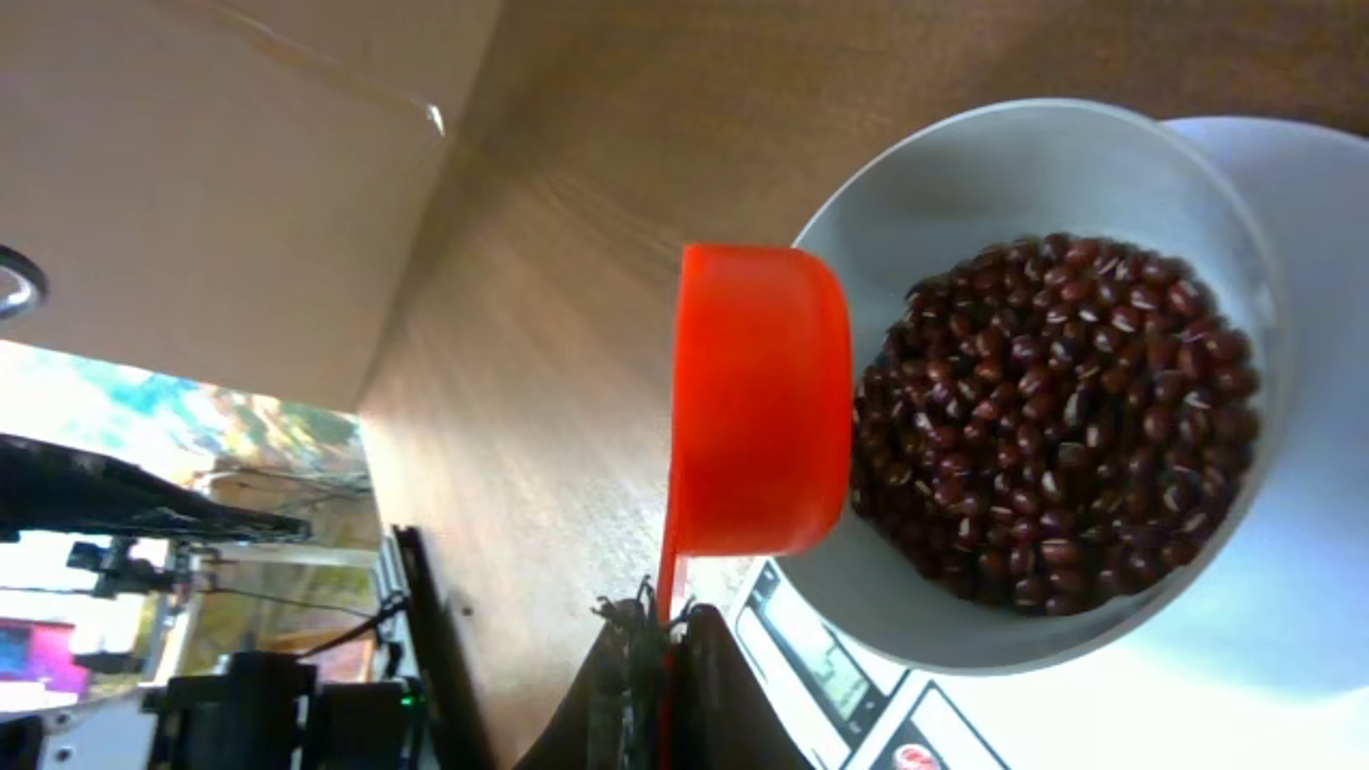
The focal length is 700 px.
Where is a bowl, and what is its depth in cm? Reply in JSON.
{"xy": [1034, 167], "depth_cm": 15.7}
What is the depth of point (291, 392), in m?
0.887
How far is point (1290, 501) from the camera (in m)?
0.131
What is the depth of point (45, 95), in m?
0.663
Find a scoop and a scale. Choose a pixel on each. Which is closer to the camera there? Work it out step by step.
Scoop: pixel (762, 330), depth ≈ 10.5 cm
Scale: pixel (1228, 687), depth ≈ 13.4 cm
Depths: 10.5 < 13.4
Closer: scoop
